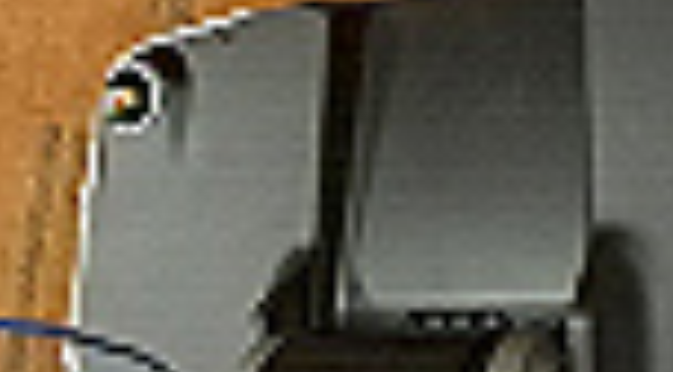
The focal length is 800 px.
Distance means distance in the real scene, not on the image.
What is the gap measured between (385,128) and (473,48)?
0.08m

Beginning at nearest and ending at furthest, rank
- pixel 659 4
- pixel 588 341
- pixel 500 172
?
1. pixel 588 341
2. pixel 659 4
3. pixel 500 172

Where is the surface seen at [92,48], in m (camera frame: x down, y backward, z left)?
(-0.180, -1.127, 0.310)

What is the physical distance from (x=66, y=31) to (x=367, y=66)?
0.70 m

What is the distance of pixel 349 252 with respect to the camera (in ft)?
1.79

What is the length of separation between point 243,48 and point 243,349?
0.710 feet

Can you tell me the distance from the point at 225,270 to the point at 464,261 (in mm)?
169

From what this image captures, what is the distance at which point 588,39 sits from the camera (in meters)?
0.44

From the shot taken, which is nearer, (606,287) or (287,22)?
(606,287)

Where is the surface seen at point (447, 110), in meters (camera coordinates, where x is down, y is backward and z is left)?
(-0.051, -0.534, -0.074)

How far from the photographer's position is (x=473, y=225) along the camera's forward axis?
1.628 ft

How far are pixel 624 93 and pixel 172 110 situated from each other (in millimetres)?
343

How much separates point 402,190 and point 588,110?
0.482 feet

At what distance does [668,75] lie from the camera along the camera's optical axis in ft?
1.35

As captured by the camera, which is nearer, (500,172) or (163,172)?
(500,172)

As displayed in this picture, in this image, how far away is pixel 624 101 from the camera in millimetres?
423

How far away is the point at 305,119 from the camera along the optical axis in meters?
0.56

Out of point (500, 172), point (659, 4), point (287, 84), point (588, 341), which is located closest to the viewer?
point (588, 341)

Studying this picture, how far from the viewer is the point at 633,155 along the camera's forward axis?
41.3cm

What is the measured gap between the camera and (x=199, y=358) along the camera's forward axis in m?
0.56

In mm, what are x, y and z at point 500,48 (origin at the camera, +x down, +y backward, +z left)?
(-92, -524, -109)

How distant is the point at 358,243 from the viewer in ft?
1.80
